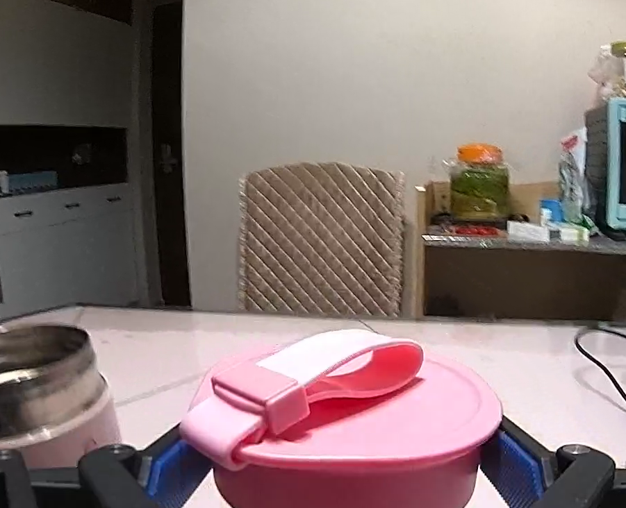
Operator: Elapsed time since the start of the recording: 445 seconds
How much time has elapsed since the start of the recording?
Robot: The elapsed time is 445 seconds.
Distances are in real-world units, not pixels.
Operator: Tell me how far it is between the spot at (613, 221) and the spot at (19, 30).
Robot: about 2.616 m
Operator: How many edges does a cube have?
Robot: A cube has twelve edges.
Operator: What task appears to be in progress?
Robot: Handling the lid of a container.
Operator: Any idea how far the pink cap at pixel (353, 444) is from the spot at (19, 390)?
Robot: about 0.120 m
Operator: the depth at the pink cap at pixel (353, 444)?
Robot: about 0.108 m
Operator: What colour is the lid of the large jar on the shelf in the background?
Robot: The lid of the jar is orange.
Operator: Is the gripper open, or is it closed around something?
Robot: The gripper is closed around an object.
